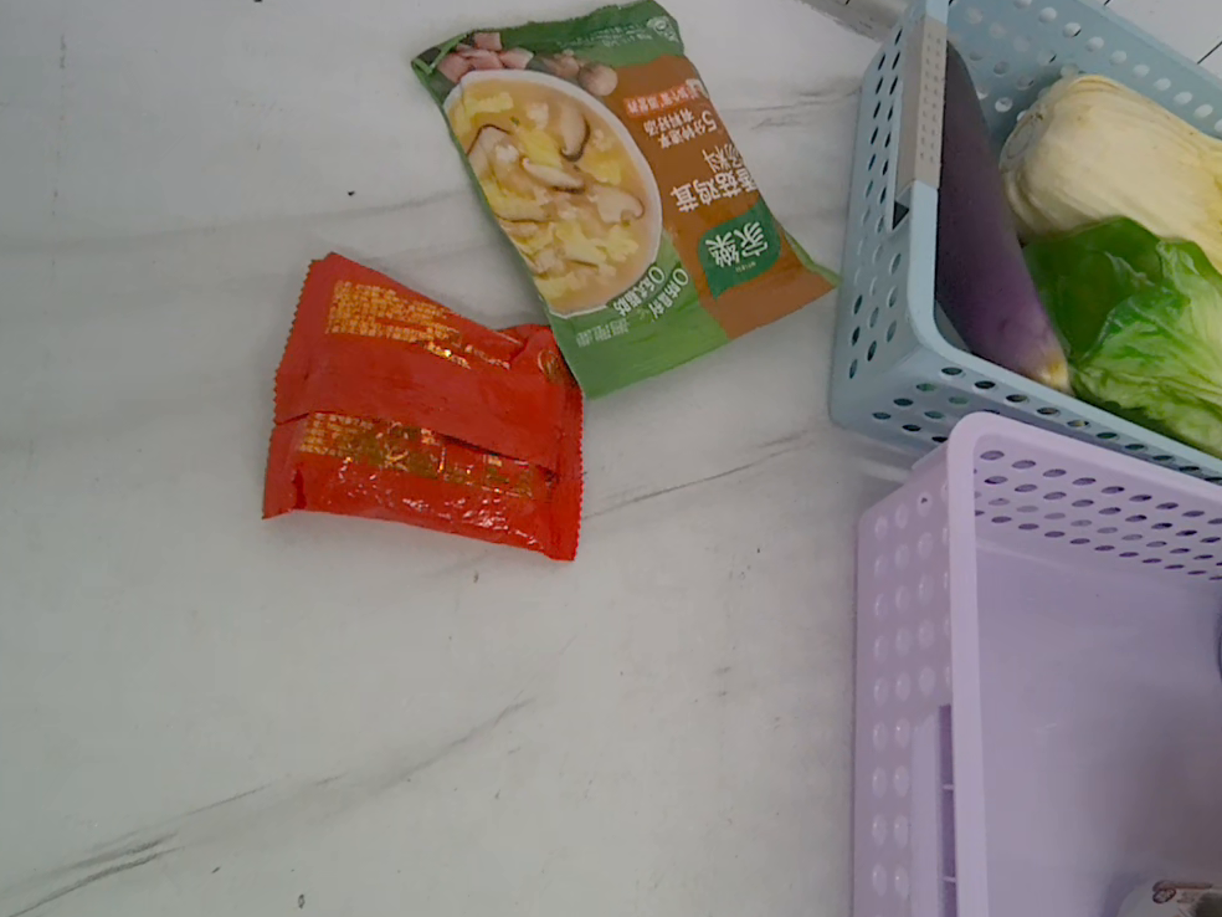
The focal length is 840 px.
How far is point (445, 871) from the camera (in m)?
0.253
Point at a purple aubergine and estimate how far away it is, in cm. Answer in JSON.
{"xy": [984, 255], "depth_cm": 34.6}
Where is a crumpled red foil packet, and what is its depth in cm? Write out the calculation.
Pixel: (415, 410)
Opposite edges: (276, 381), (583, 428)
Apparent span = sqrt((583 - 276)^2 + (428 - 381)^2) = 311 px
Physical span: about 9.8 cm
Depth = focal length * physical span / apparent span = 840 * 9.8 / 311 = 26.5 cm
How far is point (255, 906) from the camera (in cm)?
23.1
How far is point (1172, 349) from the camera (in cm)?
33.1
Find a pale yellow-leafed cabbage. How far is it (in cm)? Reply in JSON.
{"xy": [1201, 201], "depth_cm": 38.5}
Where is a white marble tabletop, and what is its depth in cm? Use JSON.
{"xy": [3, 643], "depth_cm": 22.3}
